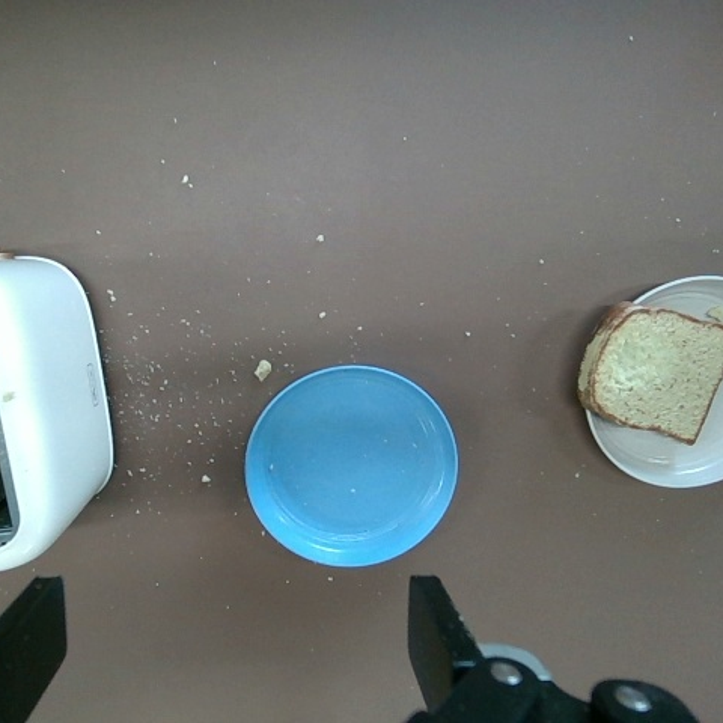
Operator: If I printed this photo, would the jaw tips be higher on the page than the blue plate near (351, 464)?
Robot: No.
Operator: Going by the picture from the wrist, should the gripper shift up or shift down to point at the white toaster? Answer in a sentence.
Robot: I'd say up.
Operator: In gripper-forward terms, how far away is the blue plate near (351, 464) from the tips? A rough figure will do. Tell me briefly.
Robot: 15 inches.
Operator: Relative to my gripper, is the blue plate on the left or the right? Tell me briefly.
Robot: Right, no doubt.
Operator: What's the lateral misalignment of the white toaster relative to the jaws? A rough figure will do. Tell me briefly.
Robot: 6 inches left or so.
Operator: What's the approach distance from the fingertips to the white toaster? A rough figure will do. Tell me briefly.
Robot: 10 inches or so.
